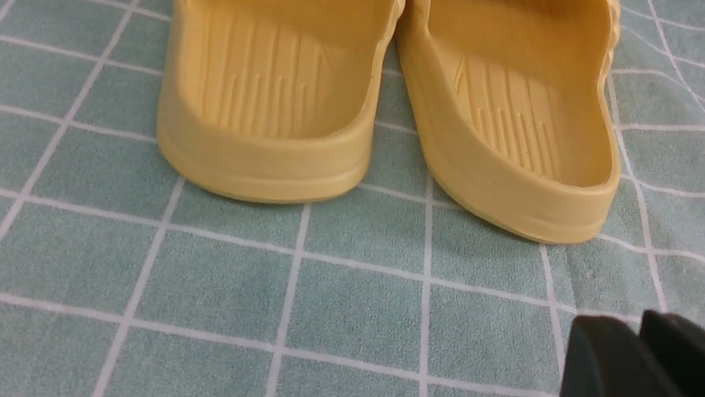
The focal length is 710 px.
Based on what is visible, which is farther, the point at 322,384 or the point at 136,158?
the point at 136,158

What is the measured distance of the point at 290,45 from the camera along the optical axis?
30.5 centimetres

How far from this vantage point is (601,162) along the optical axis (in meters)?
0.285

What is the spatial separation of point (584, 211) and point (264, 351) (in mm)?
128

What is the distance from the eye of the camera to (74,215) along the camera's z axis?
235 mm

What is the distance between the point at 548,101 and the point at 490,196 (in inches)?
3.33

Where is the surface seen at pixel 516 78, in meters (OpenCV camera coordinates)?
(0.076, -0.056, 0.328)

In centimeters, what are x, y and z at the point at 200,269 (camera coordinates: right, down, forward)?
(-4.9, 2.3, 23.1)

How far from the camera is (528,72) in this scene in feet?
1.090

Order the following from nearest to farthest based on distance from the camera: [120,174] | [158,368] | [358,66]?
1. [158,368]
2. [120,174]
3. [358,66]

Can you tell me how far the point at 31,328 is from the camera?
205 millimetres

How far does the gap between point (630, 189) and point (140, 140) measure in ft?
0.675

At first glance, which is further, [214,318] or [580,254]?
[580,254]

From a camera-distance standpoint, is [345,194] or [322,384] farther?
[345,194]

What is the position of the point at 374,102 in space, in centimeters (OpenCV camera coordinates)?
(0.9, -3.7, 27.2)

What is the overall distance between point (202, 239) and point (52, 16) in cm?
13.4

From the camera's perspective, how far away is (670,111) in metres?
0.349

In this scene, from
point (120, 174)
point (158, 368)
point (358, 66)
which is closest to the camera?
point (158, 368)

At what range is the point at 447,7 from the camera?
1.172 ft

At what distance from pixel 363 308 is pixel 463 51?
15.2 cm

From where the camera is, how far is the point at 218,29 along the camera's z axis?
299 millimetres

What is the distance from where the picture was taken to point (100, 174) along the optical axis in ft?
0.818

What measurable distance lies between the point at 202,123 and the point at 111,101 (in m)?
0.062
